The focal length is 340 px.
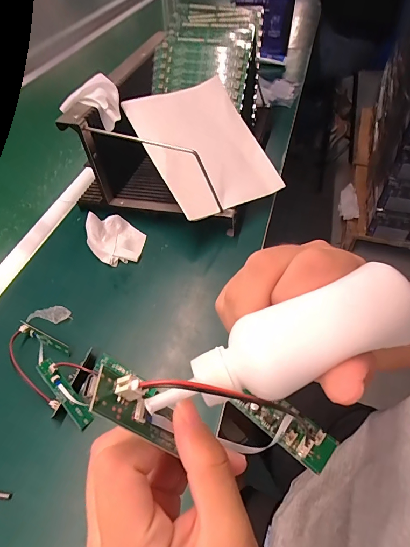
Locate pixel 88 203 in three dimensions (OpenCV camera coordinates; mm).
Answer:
(-200, -120, 580)

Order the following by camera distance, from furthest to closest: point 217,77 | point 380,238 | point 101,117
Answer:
point 380,238 → point 217,77 → point 101,117

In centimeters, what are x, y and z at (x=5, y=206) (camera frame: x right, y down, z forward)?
(-36.8, -12.3, 62.3)

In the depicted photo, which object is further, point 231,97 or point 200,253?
point 231,97

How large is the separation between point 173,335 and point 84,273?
0.175 metres

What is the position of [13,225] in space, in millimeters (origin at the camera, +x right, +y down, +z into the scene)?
(-336, -84, 592)

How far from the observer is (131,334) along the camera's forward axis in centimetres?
44.1

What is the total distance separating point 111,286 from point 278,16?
0.935m

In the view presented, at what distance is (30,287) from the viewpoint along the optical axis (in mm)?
494

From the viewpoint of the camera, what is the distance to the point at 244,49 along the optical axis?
603 millimetres

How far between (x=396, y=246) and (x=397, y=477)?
133.9 cm

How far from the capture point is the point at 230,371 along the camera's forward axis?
0.411 ft

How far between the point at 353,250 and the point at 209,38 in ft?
3.474

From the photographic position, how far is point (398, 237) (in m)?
1.354

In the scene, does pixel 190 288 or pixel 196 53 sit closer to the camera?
pixel 190 288

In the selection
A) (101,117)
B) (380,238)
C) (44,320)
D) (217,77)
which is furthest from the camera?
(380,238)

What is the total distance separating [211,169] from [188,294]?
224 millimetres

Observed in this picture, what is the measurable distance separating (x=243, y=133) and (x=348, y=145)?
57.33 inches

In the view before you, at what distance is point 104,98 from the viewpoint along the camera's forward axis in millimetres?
496

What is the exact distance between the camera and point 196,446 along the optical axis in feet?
0.456

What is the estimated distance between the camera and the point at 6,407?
38.5 centimetres

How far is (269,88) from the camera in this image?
0.900 metres

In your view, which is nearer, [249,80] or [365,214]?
[249,80]
